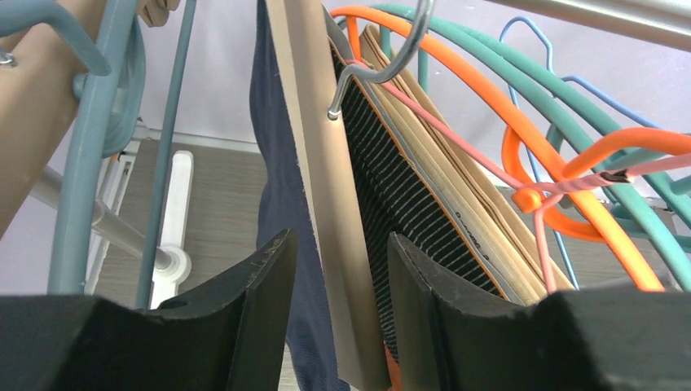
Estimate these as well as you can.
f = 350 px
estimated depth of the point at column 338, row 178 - 12.7 cm
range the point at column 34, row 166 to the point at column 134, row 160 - 53.1 cm
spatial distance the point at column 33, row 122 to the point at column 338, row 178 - 10.3 cm
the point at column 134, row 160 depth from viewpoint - 58.6 cm
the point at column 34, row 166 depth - 11.8 cm
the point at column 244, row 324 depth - 7.3 cm
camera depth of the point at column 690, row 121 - 54.0 cm
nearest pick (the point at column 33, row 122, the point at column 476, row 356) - The point at column 476, row 356
